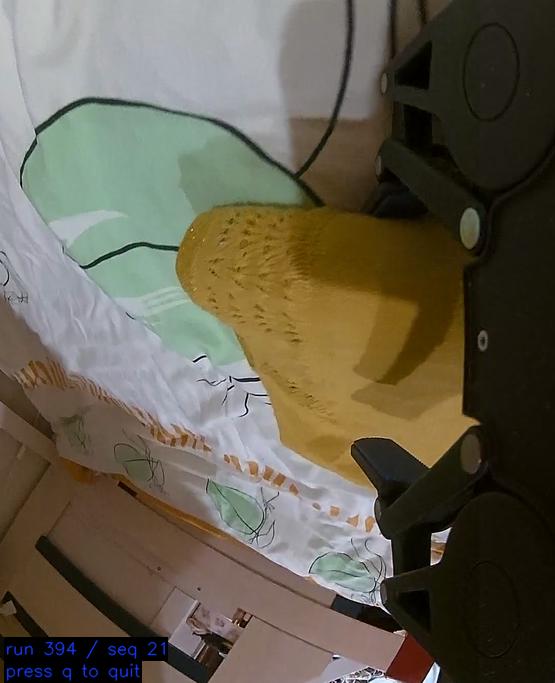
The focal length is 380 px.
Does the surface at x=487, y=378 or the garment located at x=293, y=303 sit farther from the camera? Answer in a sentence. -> The garment located at x=293, y=303 lies farther out.
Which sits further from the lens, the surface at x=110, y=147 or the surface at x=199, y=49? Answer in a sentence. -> The surface at x=110, y=147 is further.
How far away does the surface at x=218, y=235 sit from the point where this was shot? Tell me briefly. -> 14.1 centimetres or so.
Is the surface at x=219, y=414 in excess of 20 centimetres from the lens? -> Yes
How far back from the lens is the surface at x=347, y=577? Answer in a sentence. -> It's about 56.9 centimetres away.
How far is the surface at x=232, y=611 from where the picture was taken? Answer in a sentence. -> I'd say 79.3 centimetres.
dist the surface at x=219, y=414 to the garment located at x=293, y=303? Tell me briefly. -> Roughly 28.7 centimetres in a straight line.
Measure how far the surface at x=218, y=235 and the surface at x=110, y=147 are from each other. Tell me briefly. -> Just about 7.4 centimetres.
